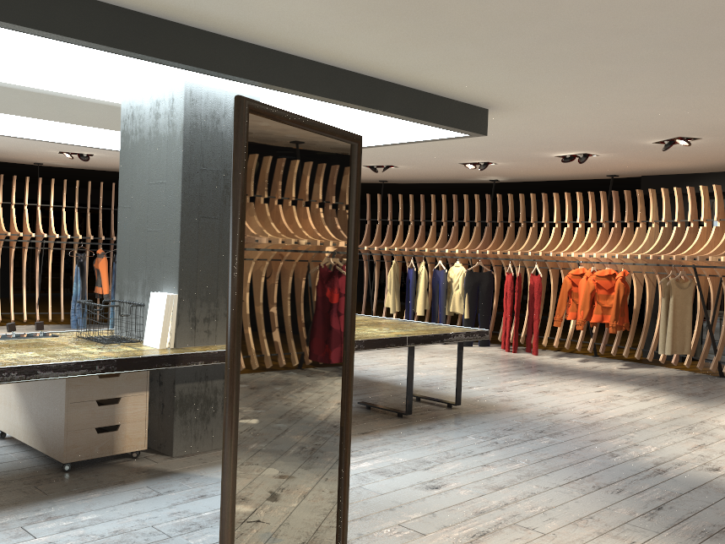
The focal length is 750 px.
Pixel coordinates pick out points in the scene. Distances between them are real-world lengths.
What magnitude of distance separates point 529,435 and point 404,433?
103 cm

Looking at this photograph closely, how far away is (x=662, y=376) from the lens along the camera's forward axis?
9.65 meters

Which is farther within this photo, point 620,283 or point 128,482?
point 620,283

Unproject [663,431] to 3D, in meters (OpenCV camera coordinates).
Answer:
(2.59, 1.37, 6.46)

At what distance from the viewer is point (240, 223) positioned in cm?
230

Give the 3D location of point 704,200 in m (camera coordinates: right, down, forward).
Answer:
(4.58, -0.96, 10.07)

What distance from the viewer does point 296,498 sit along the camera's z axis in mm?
2687

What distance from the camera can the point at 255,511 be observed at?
247 cm

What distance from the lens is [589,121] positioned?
7.19 metres

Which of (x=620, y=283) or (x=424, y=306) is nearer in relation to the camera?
(x=620, y=283)

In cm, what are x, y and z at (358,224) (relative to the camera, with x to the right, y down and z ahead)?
(-2, -19, 296)

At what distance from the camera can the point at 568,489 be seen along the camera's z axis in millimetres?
4702

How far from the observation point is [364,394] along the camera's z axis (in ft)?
25.0

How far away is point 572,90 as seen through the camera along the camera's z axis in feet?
19.5

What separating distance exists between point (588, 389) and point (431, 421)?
8.92ft

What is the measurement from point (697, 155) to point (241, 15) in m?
6.74

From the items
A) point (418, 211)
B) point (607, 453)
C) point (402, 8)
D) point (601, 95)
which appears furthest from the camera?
point (418, 211)

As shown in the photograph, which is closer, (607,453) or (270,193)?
(270,193)

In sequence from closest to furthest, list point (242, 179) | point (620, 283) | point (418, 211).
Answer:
point (242, 179), point (620, 283), point (418, 211)

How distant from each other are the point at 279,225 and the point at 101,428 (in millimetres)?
3530

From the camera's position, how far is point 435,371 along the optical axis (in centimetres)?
933

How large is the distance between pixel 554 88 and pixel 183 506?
13.4 ft

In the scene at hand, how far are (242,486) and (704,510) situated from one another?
319 cm
